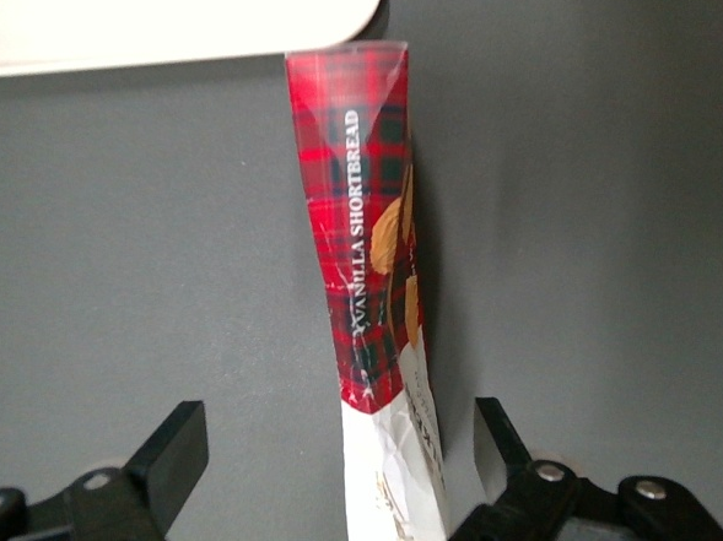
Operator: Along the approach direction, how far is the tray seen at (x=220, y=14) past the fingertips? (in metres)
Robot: 0.109 metres
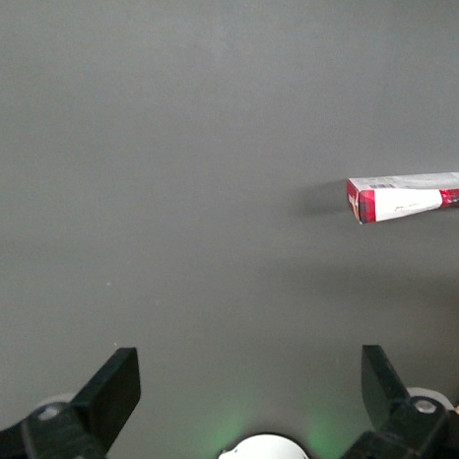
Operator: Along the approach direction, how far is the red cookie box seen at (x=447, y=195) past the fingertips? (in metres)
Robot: 0.271 metres
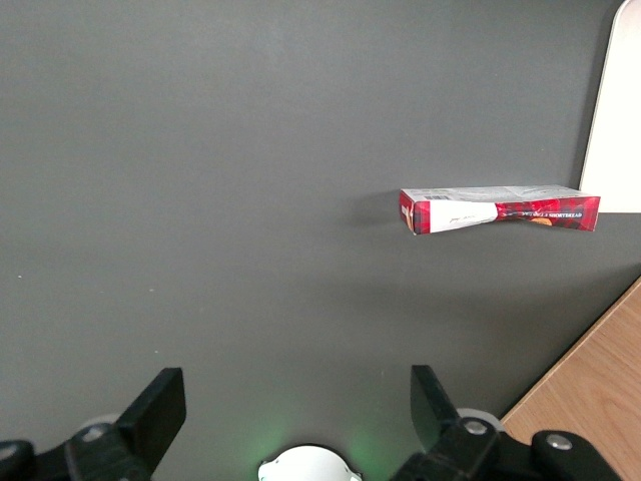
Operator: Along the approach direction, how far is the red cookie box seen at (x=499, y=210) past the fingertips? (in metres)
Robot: 0.277 metres
